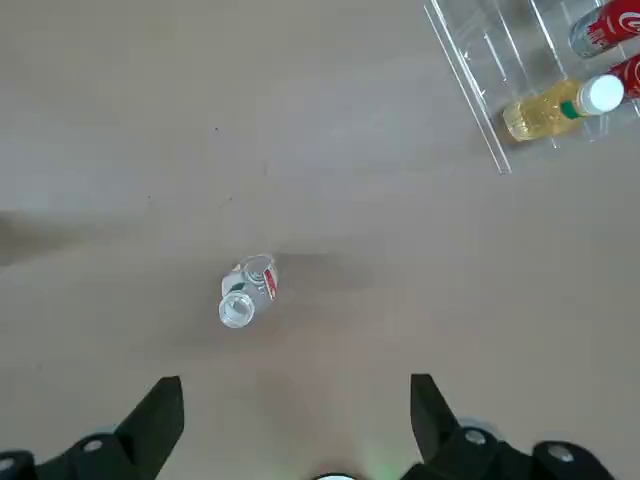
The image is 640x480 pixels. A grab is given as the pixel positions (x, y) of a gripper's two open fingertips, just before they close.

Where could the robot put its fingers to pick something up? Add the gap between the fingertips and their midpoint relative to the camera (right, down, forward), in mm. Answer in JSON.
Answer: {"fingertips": [[230, 269], [260, 325]], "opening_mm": 80, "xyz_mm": [-93, 69, 476]}

